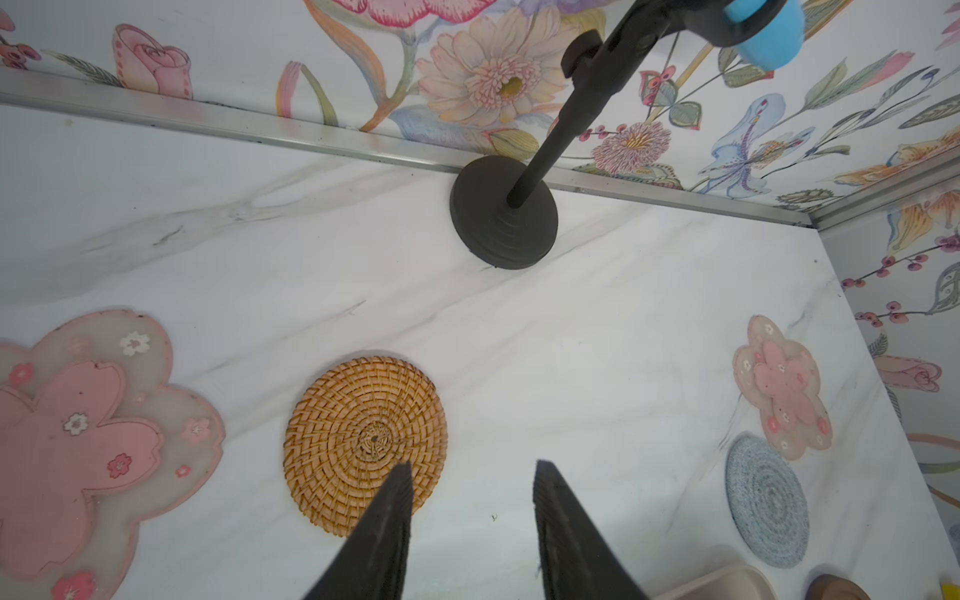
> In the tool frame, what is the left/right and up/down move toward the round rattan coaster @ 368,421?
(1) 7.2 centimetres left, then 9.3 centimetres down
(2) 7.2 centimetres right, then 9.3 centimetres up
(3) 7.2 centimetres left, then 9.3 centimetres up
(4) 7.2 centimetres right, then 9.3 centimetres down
1
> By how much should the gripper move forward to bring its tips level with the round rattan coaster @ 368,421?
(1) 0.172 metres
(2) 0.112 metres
2
